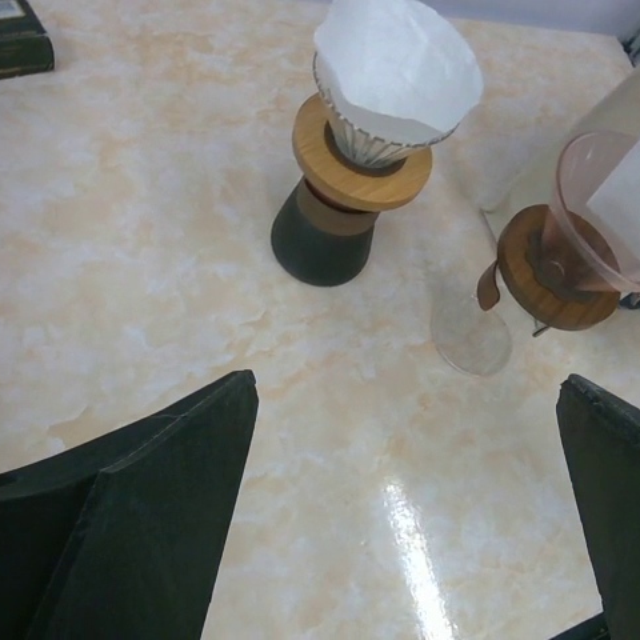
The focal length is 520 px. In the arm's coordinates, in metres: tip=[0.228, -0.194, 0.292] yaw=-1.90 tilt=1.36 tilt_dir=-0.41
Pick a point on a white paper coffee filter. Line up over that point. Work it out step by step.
White paper coffee filter: pixel (400, 74)
Spot straight below the gripper: (274, 509)
Gap right in the picture ≈ 0.016 m
Gap up in the picture ≈ 0.201 m
Picture right, in the arm's axes = (cos(yaw), sin(yaw)) = (cos(-1.90), sin(-1.90)) = (-0.323, -0.946)
Picture up, in the arm's axes = (-sin(yaw), cos(yaw)) = (0.946, -0.323)
Move = gap right × picture right + gap up × picture up = 0.016 × (-0.323, -0.946) + 0.201 × (0.946, -0.323) = (0.185, -0.080) m
New position = tip + move = (0.228, -0.194) + (0.185, -0.080) = (0.413, -0.274) m
Length of the move = √(0.185² + (-0.080)²) = 0.202 m
Lined up already (within 0.02 m)? 0.202 ≥ 0.02, so no
